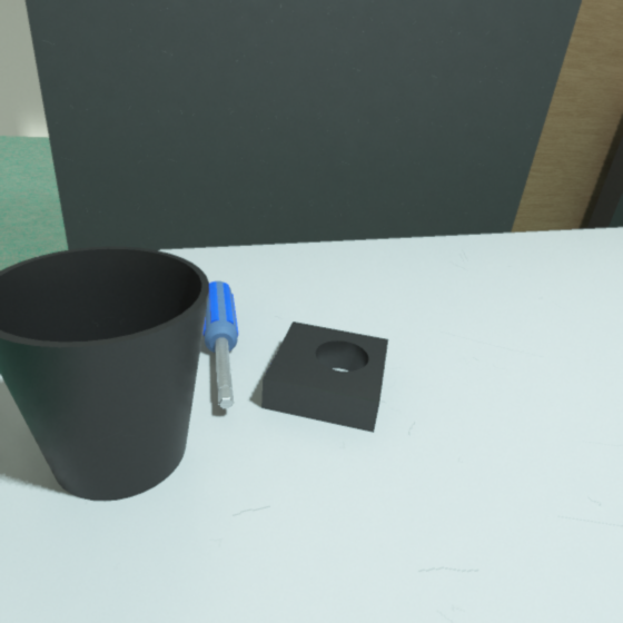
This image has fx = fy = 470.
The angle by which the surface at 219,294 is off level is 7°.
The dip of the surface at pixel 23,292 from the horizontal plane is 81°.
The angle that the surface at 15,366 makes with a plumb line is 9°.
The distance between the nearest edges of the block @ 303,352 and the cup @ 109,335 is 39 millimeters.
